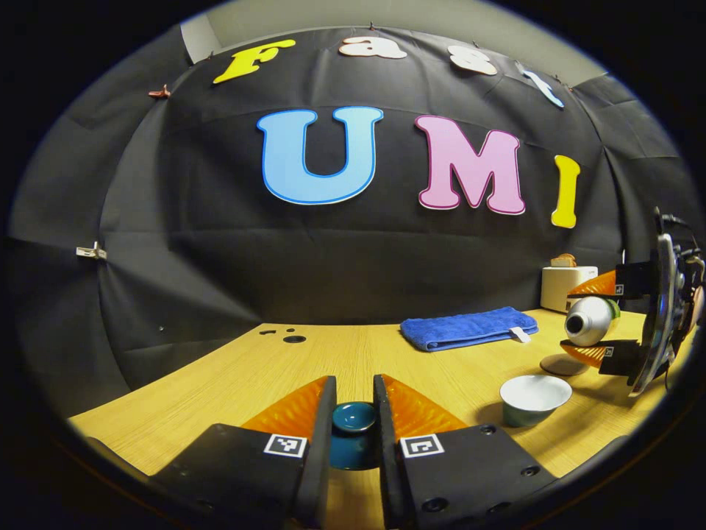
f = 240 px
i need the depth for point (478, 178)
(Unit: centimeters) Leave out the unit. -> 56.2
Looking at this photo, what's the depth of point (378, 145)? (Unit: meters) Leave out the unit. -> 0.537
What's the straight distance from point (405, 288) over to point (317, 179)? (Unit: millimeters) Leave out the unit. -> 398
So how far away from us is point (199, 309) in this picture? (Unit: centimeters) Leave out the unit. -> 54.6
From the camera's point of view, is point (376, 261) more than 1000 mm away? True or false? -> false
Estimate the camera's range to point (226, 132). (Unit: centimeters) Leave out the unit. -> 48.8
